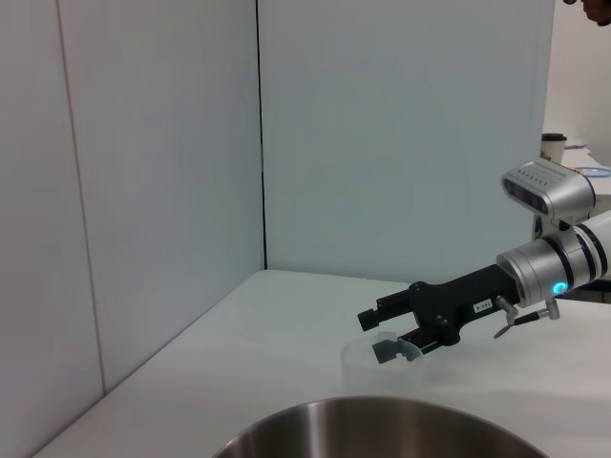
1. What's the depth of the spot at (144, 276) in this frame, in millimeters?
approx. 653 mm
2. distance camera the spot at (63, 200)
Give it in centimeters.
approx. 52.6 cm
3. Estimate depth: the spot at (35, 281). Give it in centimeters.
approx. 50.2 cm
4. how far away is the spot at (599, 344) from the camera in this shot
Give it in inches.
approx. 26.6 in
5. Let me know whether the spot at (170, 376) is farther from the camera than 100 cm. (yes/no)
no
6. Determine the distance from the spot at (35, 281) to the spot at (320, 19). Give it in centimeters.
approx. 54.0 cm
